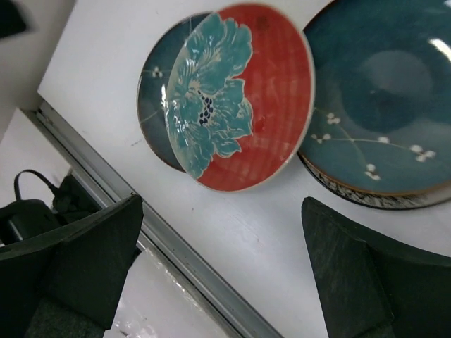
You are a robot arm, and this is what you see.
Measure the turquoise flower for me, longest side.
0.181 m
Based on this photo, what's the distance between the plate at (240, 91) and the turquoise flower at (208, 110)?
0.054 m
